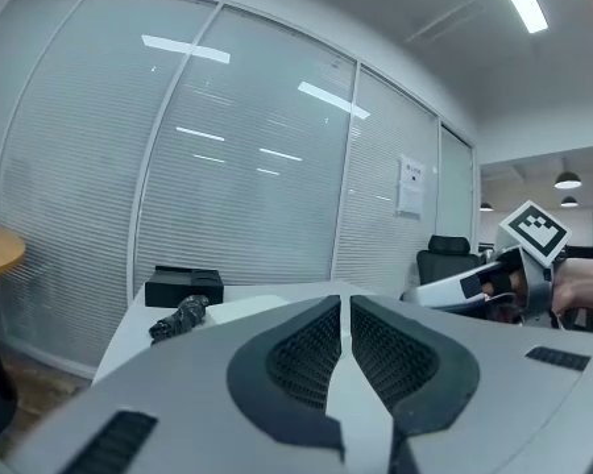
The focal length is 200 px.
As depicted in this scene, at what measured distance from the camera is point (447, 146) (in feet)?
4.922

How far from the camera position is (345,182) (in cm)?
115.0

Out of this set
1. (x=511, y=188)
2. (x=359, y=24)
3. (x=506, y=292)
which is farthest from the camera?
(x=511, y=188)

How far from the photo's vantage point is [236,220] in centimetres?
98.7

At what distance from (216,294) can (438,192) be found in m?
1.827

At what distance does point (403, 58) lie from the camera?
118.1 centimetres

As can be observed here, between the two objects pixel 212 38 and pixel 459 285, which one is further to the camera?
pixel 212 38

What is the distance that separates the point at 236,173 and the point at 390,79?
1.386m

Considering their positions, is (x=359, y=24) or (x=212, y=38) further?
(x=359, y=24)

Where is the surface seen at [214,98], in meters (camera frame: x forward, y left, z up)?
(0.856, 0.452, 0.678)

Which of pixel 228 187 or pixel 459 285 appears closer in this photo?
pixel 459 285

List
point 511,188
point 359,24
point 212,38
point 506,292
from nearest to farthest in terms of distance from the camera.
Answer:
point 506,292, point 212,38, point 359,24, point 511,188

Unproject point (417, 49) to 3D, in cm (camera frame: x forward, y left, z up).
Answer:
(120.6, -113.7, 188.5)

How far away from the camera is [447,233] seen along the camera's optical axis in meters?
1.601

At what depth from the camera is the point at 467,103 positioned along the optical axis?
157.4 cm

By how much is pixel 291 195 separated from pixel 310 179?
141mm

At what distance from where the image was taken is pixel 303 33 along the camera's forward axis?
904mm

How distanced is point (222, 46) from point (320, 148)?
83.2 centimetres

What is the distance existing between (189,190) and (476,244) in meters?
2.821

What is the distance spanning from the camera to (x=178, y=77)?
2.537ft

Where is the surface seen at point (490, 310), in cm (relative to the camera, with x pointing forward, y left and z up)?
(11.8, -15.8, -7.1)

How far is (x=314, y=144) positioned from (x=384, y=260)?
3.040 ft

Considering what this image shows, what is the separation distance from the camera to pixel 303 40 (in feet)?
3.043
